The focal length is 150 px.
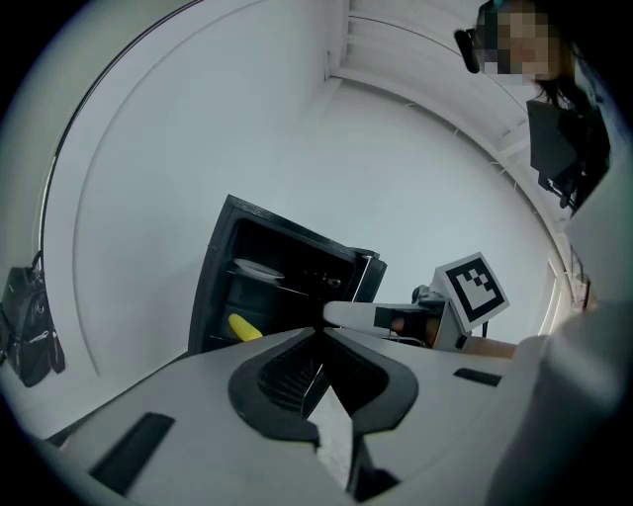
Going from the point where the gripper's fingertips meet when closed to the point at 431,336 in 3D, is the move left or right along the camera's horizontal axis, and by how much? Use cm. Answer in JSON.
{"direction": "right", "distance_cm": 9.3}

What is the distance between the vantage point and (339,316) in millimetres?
150

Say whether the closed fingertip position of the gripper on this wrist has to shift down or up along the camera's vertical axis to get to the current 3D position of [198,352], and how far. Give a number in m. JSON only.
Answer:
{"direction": "down", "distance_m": 0.189}

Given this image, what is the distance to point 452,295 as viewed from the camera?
102mm

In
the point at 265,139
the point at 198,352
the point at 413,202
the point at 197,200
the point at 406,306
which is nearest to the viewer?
the point at 406,306

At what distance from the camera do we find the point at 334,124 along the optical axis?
1025 mm

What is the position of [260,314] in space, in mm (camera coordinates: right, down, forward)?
(-253, 278, 620)

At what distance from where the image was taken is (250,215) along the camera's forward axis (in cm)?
28.7

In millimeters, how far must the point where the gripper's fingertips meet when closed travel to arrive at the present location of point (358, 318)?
48

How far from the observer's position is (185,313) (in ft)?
2.14

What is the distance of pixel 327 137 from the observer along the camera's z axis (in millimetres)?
1020

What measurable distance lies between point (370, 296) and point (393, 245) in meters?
0.77

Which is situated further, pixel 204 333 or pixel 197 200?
pixel 197 200

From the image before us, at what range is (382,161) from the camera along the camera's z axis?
1.01 meters

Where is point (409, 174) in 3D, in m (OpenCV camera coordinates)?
(0.741, -0.630, 0.998)

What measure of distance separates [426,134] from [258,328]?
2.01m

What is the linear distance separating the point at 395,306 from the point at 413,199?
3.893ft

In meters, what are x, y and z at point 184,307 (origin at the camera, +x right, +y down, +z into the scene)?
(-0.734, 0.304, 0.639)

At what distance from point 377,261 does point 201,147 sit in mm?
768

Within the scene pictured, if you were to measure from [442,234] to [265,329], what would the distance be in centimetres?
138.2

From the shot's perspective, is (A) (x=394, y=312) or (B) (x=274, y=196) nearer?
(A) (x=394, y=312)

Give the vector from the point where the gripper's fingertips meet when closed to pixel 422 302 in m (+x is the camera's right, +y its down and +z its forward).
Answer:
(0.096, -0.004, 0.015)

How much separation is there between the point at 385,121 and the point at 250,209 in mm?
1537

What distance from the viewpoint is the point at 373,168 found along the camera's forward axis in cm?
100.8

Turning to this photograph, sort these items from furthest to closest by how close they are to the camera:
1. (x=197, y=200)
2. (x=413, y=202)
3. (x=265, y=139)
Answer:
(x=413, y=202), (x=265, y=139), (x=197, y=200)

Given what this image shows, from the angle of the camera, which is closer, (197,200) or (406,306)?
(406,306)

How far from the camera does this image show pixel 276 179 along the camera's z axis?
1.00m
